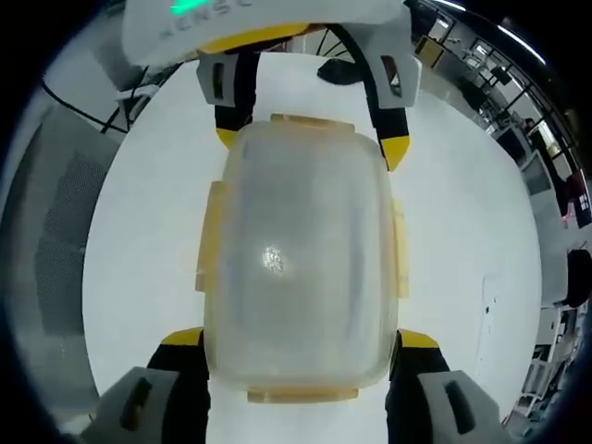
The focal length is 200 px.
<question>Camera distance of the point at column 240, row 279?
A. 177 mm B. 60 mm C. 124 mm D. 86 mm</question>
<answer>D</answer>
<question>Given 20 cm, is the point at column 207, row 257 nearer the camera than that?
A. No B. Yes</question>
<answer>B</answer>
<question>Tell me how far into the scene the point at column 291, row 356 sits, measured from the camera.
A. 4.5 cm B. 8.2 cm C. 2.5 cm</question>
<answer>B</answer>
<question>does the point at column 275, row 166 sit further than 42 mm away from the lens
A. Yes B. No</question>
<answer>A</answer>
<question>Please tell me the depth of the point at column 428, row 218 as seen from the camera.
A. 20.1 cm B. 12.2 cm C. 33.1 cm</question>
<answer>A</answer>
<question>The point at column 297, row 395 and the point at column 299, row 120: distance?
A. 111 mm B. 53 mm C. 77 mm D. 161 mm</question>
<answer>D</answer>
